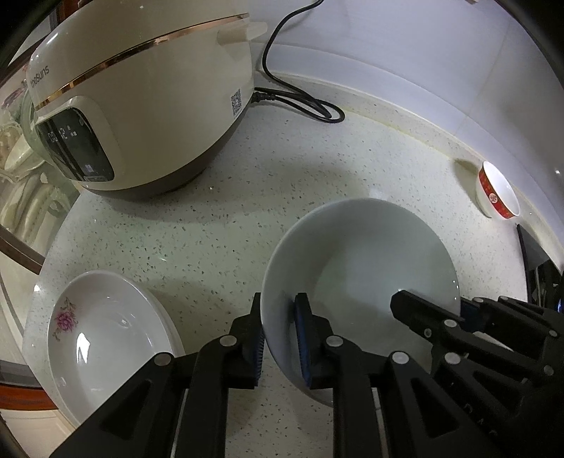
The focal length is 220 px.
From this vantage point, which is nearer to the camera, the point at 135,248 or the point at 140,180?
the point at 140,180

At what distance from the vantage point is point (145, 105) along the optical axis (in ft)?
0.301

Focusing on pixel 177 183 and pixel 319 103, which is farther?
pixel 319 103

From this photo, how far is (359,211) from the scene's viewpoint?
11.2cm

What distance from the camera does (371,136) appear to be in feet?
0.788

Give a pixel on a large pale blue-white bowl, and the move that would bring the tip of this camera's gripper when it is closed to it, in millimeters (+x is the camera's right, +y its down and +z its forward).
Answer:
[360,268], offset (49, -17, -5)

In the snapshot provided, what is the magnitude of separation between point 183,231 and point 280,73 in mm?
259

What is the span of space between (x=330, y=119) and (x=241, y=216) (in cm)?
17.8

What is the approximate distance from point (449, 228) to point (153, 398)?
274 millimetres

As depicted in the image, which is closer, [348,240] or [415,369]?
[415,369]

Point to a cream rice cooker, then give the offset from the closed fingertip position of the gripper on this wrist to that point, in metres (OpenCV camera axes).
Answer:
(141, 106), offset (-0.080, -0.112, -0.041)

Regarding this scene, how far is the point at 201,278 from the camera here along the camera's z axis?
0.491 feet

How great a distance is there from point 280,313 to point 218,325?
0.197 feet

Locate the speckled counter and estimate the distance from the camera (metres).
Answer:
[219, 233], 0.166 metres

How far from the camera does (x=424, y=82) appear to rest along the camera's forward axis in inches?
7.26

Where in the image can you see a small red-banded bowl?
(497, 190)

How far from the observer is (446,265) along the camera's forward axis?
100 millimetres

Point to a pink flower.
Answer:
[66, 320]

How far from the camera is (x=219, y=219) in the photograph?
6.74 inches

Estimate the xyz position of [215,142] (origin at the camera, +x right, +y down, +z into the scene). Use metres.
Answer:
(-0.052, -0.079, 0.159)

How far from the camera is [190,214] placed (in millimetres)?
171

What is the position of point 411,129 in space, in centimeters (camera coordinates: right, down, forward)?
(19.4, -16.3, 24.7)
